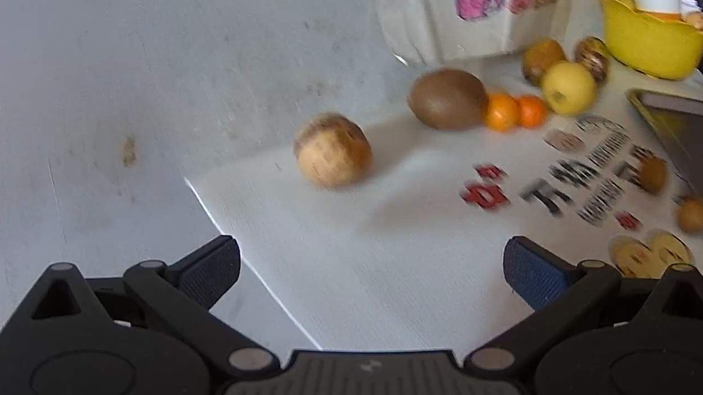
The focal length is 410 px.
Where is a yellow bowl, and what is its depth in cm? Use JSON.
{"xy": [660, 48], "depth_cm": 47.8}
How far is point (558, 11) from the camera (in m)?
0.510
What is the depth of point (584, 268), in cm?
9.2
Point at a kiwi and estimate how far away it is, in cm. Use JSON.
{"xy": [446, 98], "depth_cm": 32.6}
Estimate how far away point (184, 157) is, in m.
0.266
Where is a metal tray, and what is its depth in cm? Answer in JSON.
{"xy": [700, 151], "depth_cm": 33.4}
